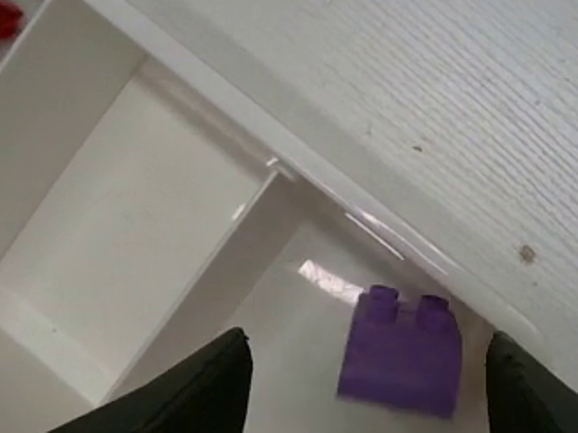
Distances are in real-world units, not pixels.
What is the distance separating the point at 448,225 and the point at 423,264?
9.3 cm

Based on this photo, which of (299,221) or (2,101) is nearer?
(2,101)

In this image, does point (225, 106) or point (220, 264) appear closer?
point (225, 106)

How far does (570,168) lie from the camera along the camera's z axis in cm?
23.9

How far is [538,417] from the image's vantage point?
9.1cm

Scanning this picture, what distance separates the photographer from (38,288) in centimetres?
28.5

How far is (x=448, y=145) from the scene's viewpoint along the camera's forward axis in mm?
251

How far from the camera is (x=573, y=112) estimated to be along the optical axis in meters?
0.240

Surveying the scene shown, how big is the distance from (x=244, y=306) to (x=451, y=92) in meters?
0.110

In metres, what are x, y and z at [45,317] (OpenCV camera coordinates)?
(-0.094, 0.040, 0.284)

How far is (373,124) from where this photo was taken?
259 millimetres

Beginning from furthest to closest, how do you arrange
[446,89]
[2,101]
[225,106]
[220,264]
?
1. [446,89]
2. [2,101]
3. [220,264]
4. [225,106]

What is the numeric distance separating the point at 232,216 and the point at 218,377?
14.5 cm

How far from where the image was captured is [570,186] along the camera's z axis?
23.9 cm

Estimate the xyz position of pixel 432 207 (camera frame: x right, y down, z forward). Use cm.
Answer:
(5.3, -0.3, 25.1)

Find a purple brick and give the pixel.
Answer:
(402, 352)

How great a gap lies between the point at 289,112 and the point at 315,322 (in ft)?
0.261

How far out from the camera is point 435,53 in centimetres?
25.4
